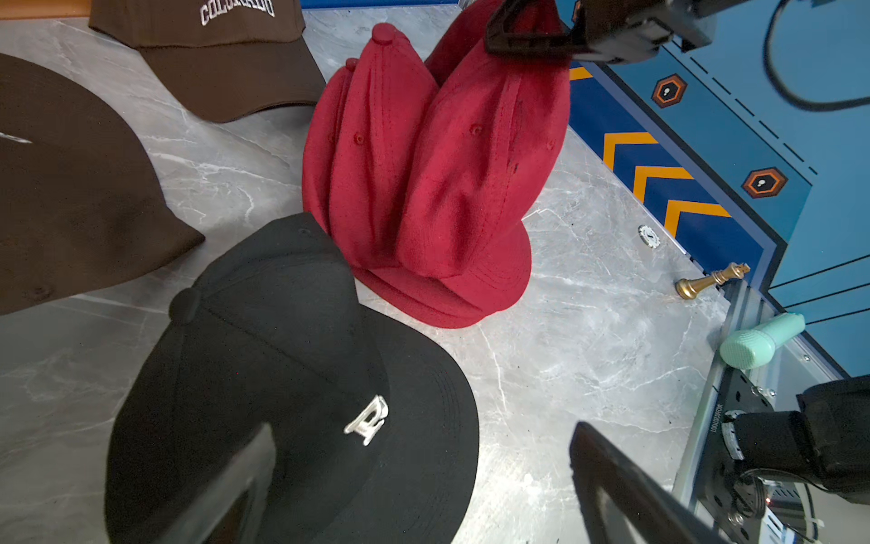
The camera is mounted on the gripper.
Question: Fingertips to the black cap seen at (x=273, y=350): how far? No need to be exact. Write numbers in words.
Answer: Nine centimetres

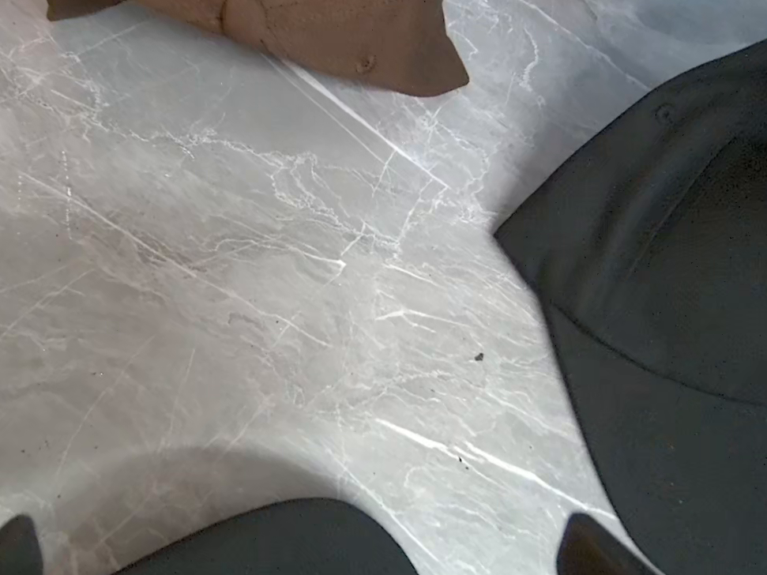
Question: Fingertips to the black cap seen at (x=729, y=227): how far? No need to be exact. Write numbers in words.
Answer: Twenty-two centimetres

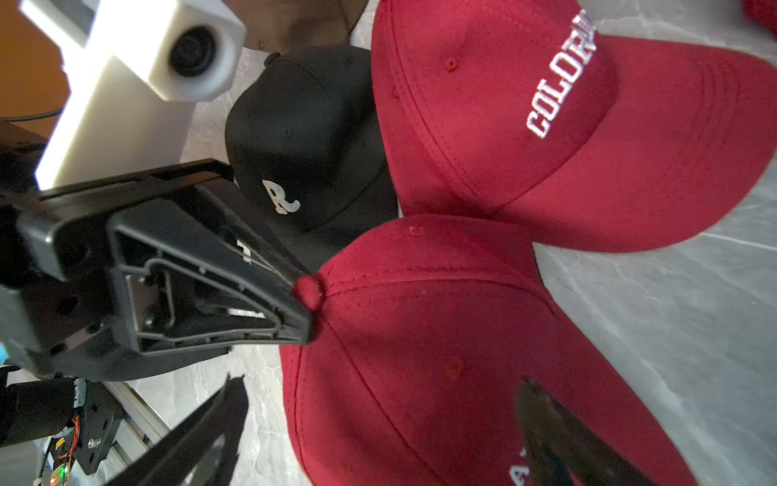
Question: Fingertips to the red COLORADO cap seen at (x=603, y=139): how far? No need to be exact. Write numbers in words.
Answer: Nineteen centimetres

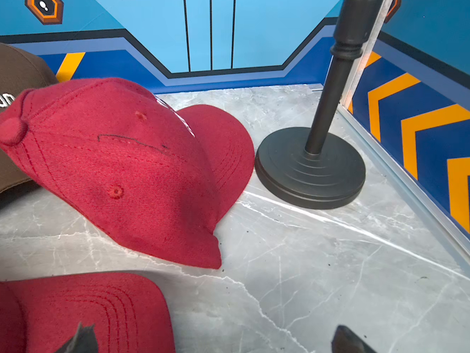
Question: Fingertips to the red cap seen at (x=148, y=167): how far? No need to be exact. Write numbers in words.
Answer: Ten centimetres

